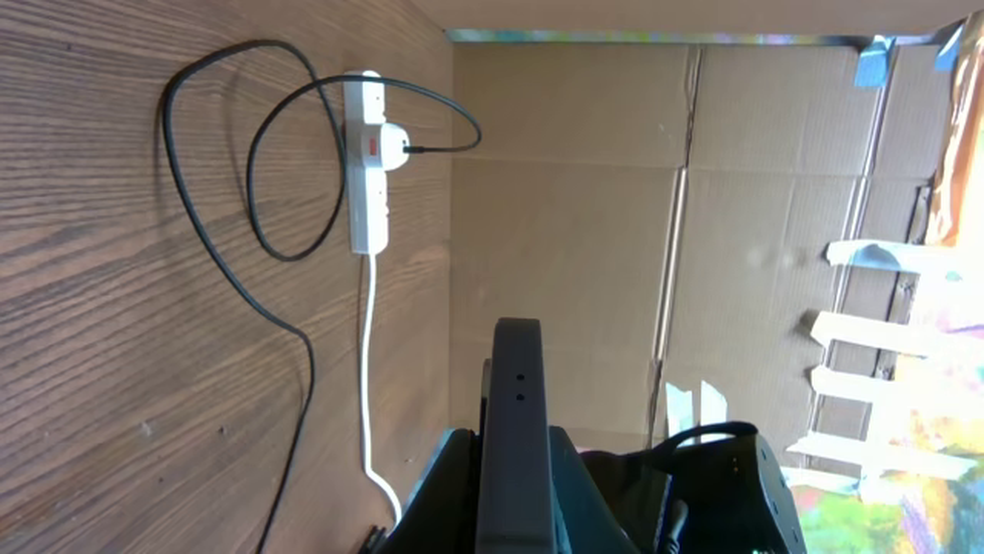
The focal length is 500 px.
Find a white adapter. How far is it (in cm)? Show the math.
Pixel: (377, 139)
Edge pixels: (374, 84), (380, 252)
Apparent size = √((380 - 374)² + (252 - 84)²) = 168 px
Actual size ≈ 19.5 cm
Depth = focal length · actual size / apparent size = 500 · 19.5 / 168 = 58.0 cm
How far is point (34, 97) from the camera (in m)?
0.246
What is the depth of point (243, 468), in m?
0.427
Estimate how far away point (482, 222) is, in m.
1.003
